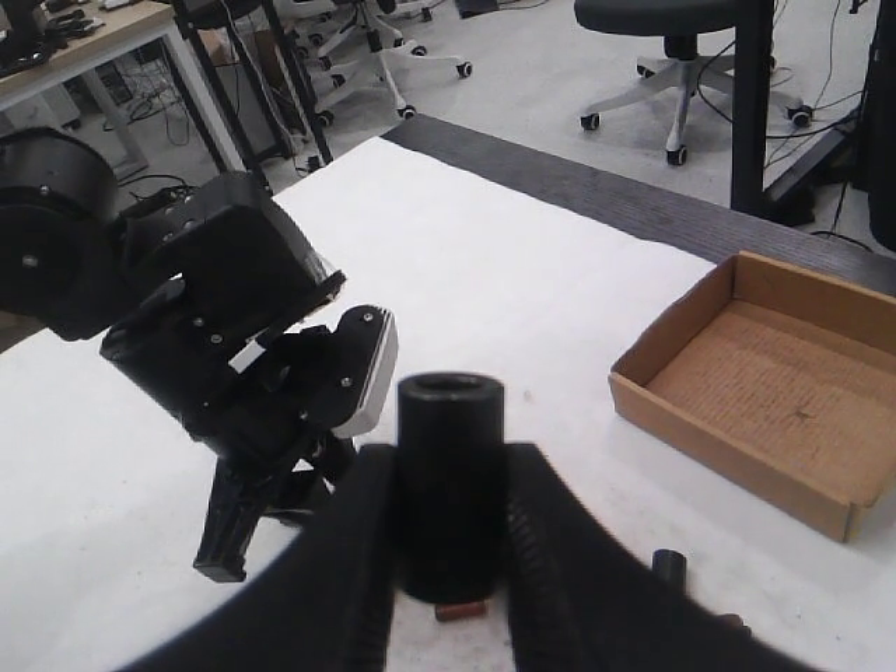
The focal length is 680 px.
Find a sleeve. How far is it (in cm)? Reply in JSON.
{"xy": [452, 422], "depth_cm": 10.3}
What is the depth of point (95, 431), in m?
0.58
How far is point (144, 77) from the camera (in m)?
3.19
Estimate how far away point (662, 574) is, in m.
0.37
